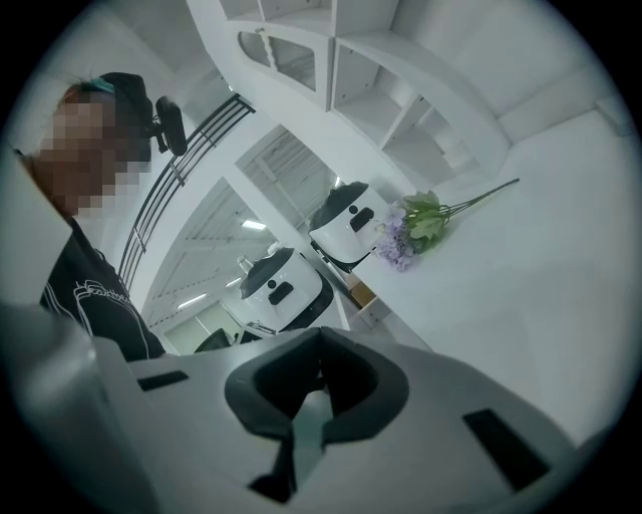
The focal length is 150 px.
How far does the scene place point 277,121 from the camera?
1.499m

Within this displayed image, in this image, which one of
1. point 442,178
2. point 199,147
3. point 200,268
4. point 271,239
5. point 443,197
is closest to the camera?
point 443,197

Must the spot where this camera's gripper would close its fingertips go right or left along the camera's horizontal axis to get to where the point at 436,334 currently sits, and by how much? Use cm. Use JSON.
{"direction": "right", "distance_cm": 12.1}

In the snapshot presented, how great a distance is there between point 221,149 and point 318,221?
5.958 feet

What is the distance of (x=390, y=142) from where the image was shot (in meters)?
0.418

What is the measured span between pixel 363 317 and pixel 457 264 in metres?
0.382

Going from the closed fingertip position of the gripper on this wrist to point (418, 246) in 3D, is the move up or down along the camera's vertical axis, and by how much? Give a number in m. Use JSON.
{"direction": "up", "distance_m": 0.069}

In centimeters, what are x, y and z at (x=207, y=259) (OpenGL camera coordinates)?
(-282.5, -11.8, -327.0)

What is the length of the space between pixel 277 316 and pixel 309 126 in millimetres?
1552

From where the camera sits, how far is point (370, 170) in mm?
996

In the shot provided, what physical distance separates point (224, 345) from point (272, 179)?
2728 mm

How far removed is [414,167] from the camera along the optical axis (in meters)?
0.445

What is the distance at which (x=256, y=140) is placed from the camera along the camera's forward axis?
1.525 metres

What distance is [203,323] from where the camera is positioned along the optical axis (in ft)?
15.417

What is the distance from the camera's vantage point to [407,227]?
25.3 cm

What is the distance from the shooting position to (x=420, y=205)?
0.236 metres

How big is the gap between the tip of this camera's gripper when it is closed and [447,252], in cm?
22.9

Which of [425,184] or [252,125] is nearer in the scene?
[425,184]

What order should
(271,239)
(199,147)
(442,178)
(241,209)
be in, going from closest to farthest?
(442,178), (199,147), (241,209), (271,239)

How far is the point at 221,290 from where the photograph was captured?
16.277ft

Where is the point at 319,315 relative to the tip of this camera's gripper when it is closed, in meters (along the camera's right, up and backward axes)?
(0.001, -0.324, -0.792)

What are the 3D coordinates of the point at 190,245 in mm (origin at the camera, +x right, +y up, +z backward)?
(-2313, 166, -2203)

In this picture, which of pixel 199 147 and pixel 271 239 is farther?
pixel 271 239

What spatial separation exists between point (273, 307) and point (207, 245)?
2.668 m

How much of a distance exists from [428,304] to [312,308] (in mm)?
819

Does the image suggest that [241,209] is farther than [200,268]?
No

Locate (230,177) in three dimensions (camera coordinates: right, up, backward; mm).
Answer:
(-1101, 948, -1575)
